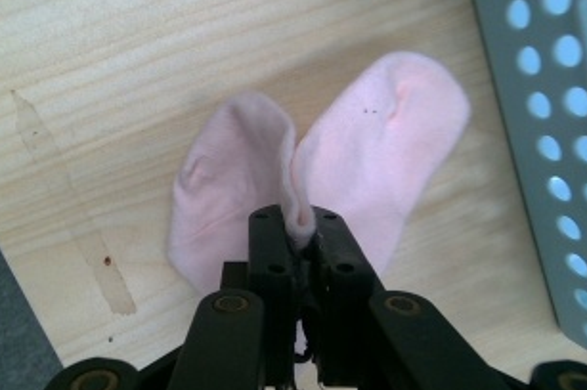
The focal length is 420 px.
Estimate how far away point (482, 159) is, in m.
0.162
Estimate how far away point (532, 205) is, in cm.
16.0
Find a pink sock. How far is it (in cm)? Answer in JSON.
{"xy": [375, 148], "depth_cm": 14.3}
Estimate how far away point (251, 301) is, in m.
0.075
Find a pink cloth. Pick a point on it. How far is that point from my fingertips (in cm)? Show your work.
Where the fingertips would meet: pixel (291, 247), depth ~ 11.4 cm
Pink cloth: pixel (358, 167), depth ~ 14.2 cm
Ahead = object depth - fingertip depth = 14.2 - 11.4 = 2.8 cm
Right of the fingertips ~ 2.5 cm
Down from the fingertips ~ -2.6 cm
Straight-line distance = sqrt(ahead**2 + right**2 + down**2) = sqrt(2.8**2 + 2.5**2 + (-2.6)**2) = 4.6 cm
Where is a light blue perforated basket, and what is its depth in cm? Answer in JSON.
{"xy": [561, 62], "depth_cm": 12.1}
